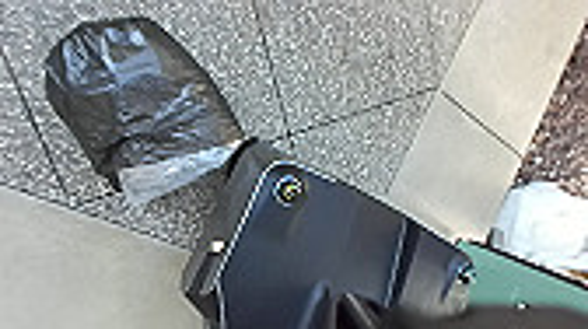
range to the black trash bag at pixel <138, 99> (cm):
57.7
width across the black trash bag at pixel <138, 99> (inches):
9.9
